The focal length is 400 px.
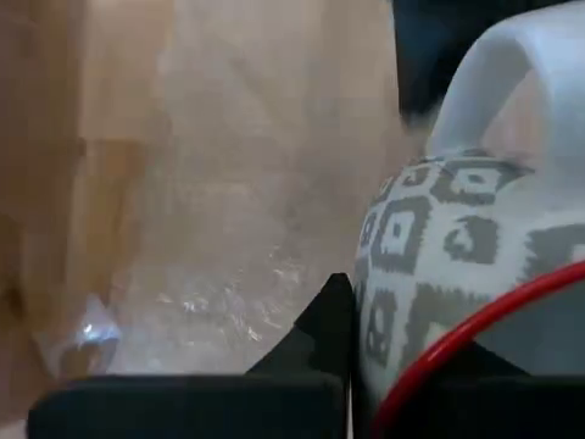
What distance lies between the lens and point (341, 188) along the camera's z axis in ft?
0.778

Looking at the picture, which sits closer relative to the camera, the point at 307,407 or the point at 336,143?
the point at 307,407

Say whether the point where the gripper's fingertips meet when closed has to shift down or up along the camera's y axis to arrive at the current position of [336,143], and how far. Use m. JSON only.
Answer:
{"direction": "up", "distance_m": 0.068}

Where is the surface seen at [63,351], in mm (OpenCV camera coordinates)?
(-117, 68, 210)

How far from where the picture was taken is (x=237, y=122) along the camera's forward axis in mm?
246

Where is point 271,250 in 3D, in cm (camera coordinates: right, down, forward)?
(-1.2, 1.8, 22.6)

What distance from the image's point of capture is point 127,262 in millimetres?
222

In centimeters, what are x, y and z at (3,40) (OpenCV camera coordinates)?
(-14.5, -9.0, 21.0)

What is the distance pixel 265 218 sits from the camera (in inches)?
9.08

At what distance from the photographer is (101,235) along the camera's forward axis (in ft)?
0.740

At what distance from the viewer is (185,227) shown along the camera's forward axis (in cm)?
22.8

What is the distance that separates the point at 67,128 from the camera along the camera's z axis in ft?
0.794

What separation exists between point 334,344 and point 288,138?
0.192 m

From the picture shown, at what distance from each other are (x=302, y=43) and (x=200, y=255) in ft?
0.506

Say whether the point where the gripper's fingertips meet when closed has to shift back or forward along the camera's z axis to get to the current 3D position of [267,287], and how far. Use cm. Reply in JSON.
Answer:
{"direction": "forward", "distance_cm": 11.2}

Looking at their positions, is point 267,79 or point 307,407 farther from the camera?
point 267,79

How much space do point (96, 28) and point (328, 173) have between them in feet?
0.574

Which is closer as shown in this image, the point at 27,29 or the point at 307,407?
the point at 307,407

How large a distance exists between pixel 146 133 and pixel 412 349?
220mm

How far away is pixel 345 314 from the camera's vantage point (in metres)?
0.078

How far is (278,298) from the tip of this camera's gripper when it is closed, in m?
0.116

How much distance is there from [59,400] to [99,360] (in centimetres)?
19.8

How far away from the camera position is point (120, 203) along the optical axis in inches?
9.08

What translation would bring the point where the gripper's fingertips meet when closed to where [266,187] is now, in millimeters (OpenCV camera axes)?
(-34, -39, 128)

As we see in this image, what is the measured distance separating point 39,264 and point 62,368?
0.057m
